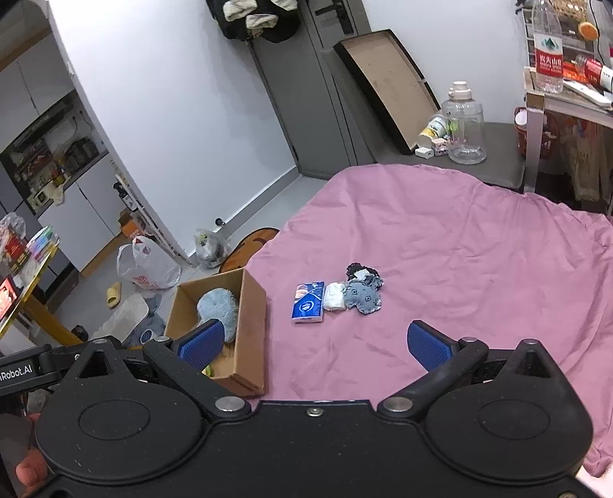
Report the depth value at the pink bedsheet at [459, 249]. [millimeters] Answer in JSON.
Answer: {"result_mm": 464}
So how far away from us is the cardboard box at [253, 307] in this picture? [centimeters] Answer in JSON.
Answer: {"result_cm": 45.3}
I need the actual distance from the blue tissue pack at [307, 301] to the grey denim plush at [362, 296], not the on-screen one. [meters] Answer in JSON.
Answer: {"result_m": 0.094}
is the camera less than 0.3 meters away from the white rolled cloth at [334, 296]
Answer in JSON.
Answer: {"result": false}
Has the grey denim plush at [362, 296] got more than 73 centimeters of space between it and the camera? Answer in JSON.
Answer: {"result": false}
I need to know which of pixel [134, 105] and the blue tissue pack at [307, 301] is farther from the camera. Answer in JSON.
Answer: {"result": "pixel [134, 105]"}
